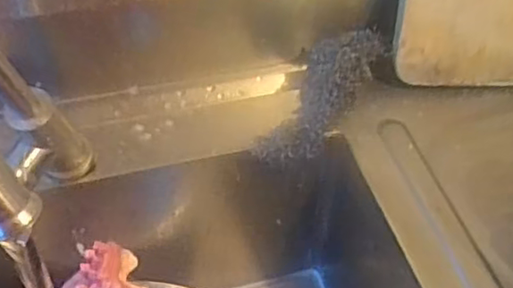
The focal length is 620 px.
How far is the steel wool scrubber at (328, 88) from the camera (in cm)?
54.0
